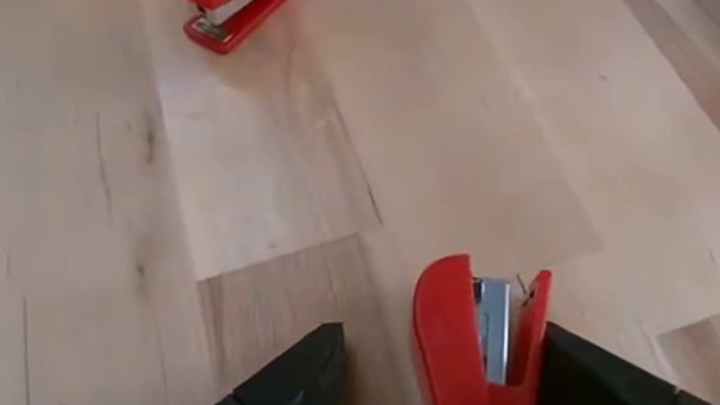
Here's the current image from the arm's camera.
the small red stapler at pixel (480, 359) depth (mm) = 94
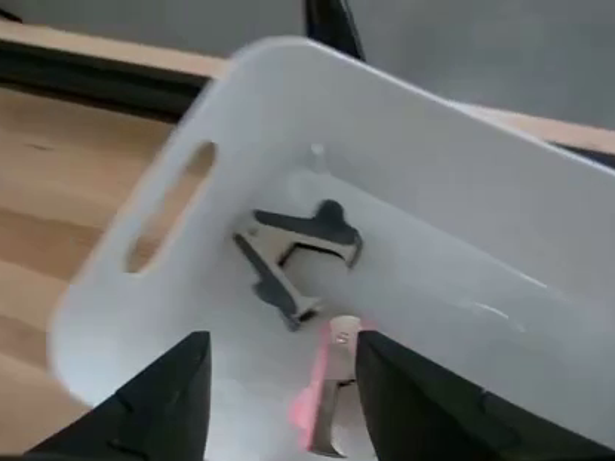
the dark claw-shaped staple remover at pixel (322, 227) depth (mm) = 197
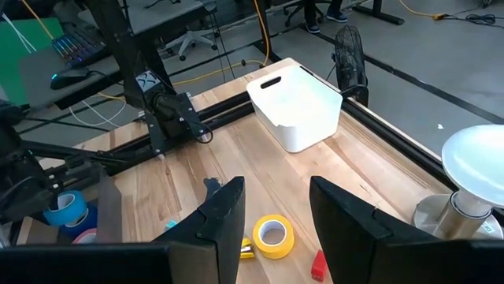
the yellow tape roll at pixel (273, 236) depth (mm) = 397
